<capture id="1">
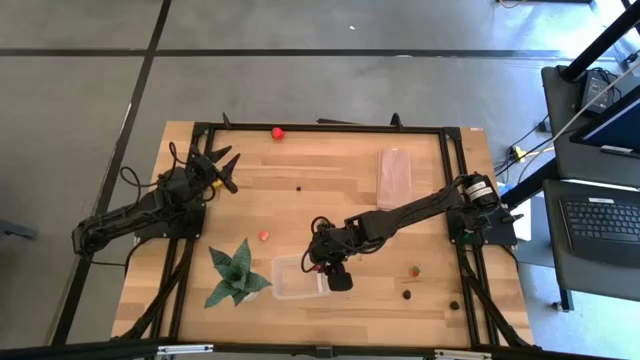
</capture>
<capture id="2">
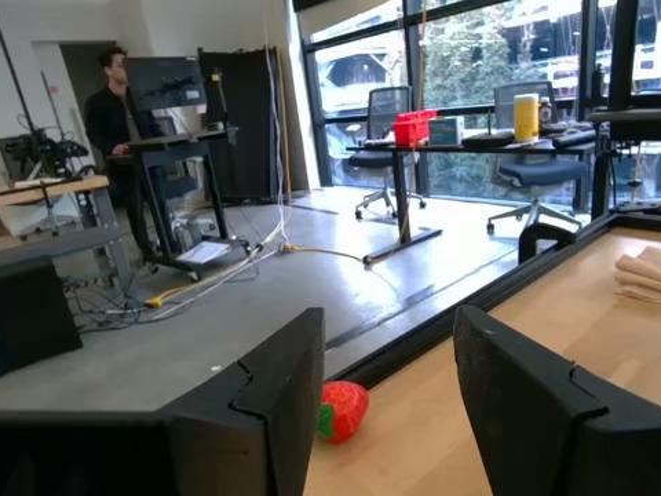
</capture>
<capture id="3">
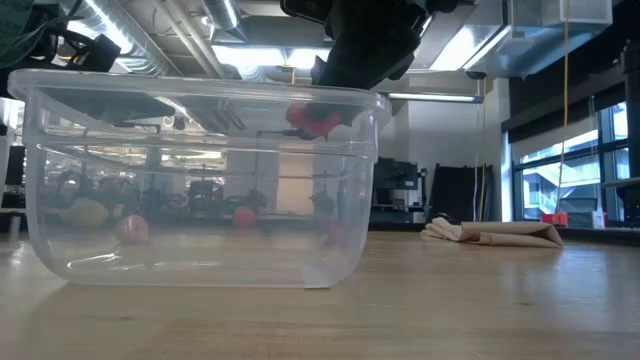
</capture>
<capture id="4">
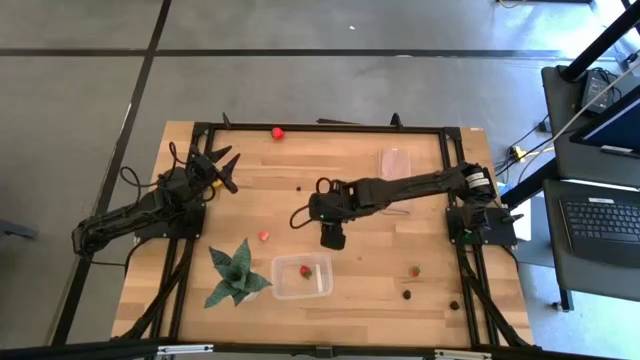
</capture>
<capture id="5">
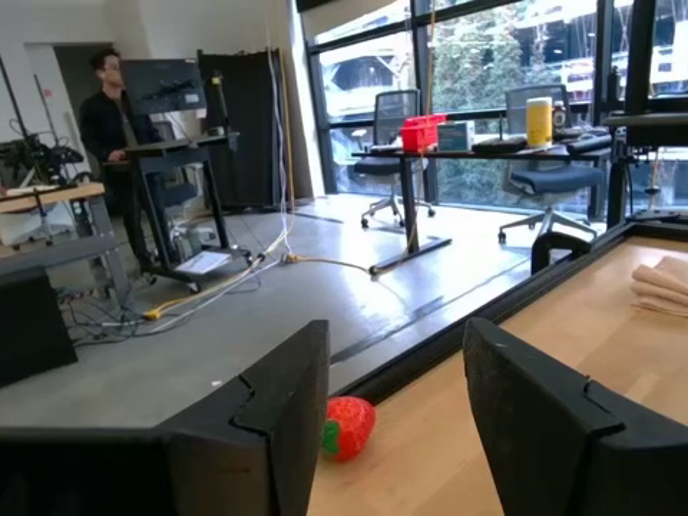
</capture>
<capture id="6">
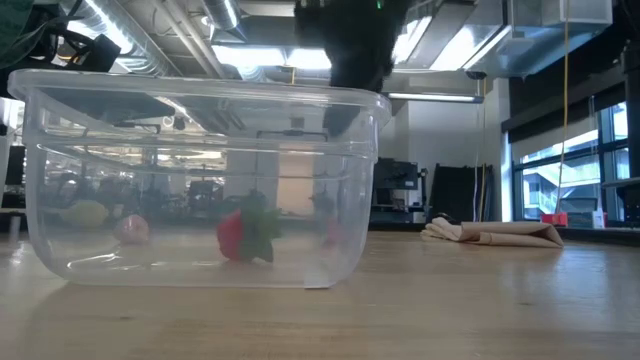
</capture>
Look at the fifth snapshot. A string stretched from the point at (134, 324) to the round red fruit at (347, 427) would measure 2.72 m.
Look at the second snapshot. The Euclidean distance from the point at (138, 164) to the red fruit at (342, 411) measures 2.94 m.
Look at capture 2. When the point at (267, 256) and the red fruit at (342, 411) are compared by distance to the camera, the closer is the red fruit at (342, 411).
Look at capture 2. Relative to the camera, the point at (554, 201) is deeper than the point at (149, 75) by 0.46 m.
